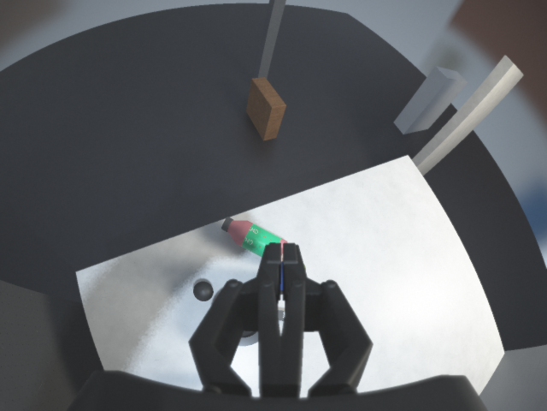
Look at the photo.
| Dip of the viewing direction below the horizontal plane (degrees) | 61 |
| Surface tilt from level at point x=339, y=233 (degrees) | 0 |
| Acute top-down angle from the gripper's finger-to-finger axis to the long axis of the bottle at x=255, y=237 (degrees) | 24 |
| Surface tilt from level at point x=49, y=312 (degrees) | 90 |
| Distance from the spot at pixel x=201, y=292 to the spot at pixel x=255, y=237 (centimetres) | 15 |
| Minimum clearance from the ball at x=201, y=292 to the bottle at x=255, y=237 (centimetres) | 10 |
